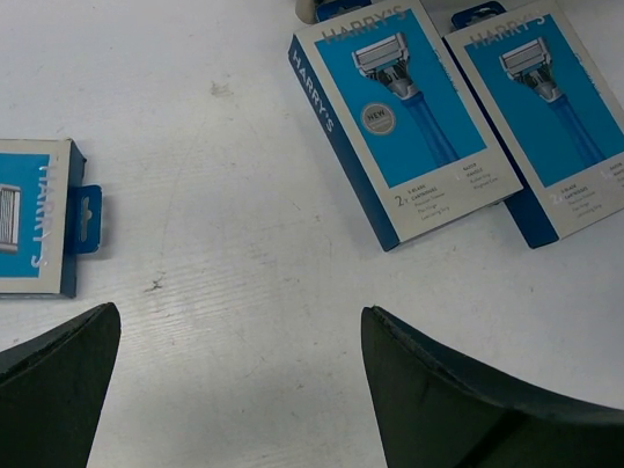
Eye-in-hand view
| tool tip to the light blue razor pack at 556,116 | 35.6 cm. |
